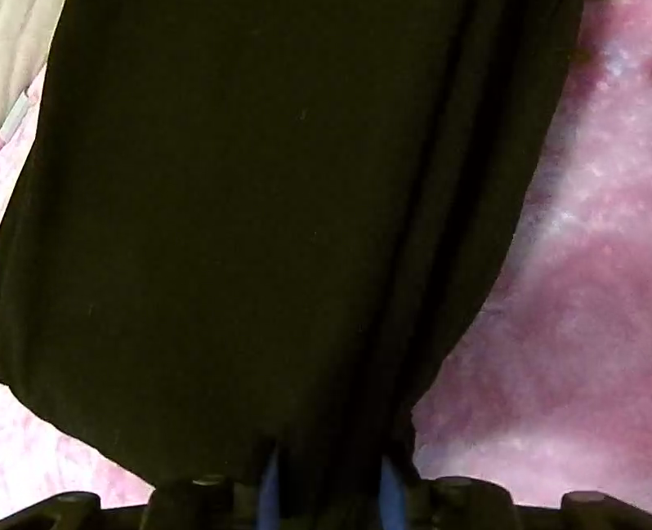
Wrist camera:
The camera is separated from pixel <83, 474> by 283 millimetres.
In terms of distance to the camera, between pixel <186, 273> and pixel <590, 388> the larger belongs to pixel <186, 273>.
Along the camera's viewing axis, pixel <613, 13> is 183 millimetres out.
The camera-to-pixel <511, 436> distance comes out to 175 millimetres.
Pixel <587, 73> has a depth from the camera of 186 millimetres.
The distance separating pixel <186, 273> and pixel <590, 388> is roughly 138 millimetres.
